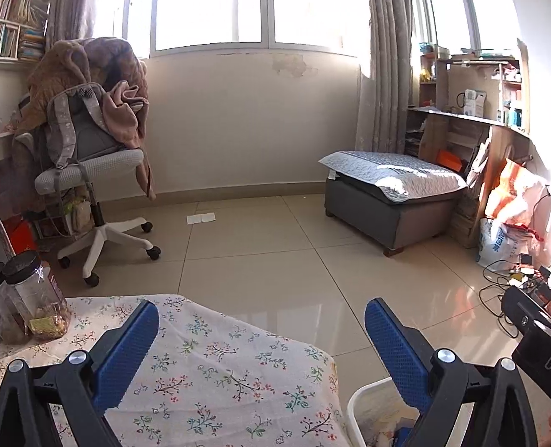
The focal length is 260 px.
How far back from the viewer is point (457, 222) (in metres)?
1.185

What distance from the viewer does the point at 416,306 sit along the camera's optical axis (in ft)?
2.577

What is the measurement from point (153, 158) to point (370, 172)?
4.475 ft

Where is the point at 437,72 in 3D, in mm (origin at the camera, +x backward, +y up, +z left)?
(-1406, 1143, -1235)

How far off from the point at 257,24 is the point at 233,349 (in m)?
1.824

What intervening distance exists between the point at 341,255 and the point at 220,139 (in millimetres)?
1091

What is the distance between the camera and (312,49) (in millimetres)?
1463

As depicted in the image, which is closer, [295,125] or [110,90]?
[110,90]

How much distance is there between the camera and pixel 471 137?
1269 millimetres

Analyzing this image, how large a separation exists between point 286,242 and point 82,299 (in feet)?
3.038

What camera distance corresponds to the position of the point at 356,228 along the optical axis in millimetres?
1268

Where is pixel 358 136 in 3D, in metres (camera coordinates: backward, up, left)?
(-1.562, 0.569, -0.544)

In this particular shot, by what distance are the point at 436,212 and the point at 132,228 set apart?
5.134 feet

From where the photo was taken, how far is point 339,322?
753 mm

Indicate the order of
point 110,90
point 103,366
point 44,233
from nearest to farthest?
point 103,366 → point 110,90 → point 44,233

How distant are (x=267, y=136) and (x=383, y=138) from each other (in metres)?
0.778

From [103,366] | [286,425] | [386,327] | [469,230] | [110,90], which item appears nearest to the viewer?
[103,366]

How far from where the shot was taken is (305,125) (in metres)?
1.687

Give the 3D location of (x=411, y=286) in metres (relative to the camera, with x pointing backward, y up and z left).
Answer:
(-0.891, -0.242, -0.540)

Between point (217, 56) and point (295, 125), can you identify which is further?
point (295, 125)

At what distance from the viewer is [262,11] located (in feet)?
4.221

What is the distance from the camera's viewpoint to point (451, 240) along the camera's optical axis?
1.211m

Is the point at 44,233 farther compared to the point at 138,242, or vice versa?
the point at 44,233
